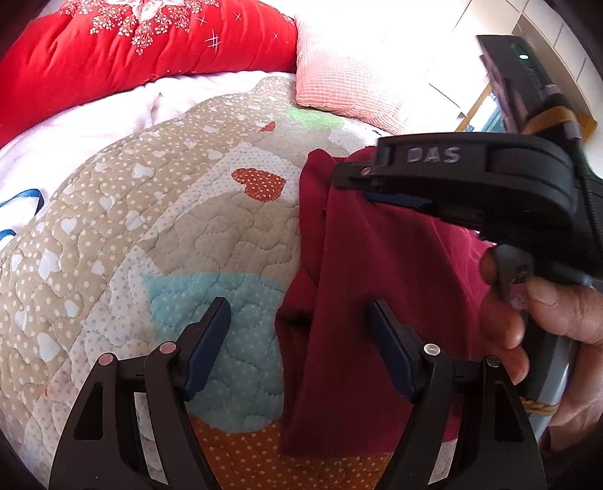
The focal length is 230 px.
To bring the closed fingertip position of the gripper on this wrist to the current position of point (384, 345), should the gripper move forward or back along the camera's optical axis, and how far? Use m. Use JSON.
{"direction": "back", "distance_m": 0.041}

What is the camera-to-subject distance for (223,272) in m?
0.13

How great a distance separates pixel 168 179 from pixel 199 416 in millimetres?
160

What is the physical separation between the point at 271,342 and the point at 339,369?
0.129ft

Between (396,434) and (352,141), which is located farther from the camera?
(352,141)

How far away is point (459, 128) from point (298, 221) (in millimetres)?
2841

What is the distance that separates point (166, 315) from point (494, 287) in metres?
0.16

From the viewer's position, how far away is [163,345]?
2.82 inches

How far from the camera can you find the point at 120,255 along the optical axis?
10.7 cm

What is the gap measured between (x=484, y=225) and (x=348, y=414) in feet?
0.36

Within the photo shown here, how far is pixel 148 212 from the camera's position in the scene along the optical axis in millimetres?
132

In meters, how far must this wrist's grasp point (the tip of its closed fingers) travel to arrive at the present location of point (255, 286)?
0.03

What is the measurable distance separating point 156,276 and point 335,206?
4.51 inches

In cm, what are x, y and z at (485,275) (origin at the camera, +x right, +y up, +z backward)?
(8.0, -1.2, -7.5)

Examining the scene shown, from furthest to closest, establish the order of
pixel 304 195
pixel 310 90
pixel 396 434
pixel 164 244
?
pixel 310 90 → pixel 304 195 → pixel 164 244 → pixel 396 434

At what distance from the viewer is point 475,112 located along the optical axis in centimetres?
170.4

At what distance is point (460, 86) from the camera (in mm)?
1237

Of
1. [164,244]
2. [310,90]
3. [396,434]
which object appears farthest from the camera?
[310,90]

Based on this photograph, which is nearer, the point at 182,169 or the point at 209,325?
the point at 209,325

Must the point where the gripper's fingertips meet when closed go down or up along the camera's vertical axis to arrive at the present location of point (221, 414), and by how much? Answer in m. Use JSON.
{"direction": "down", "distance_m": 0.044}

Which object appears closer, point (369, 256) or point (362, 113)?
point (369, 256)

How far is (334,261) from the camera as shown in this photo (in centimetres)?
12.4

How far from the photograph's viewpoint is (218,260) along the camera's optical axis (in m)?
0.14

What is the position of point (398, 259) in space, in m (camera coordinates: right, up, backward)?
(0.061, -0.007, -0.134)

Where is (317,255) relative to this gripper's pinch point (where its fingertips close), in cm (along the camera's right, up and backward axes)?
(1.2, 3.0, -1.8)

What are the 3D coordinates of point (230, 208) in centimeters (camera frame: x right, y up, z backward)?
(-4.9, 2.9, -16.3)

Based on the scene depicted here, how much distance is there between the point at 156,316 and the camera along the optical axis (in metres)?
0.10
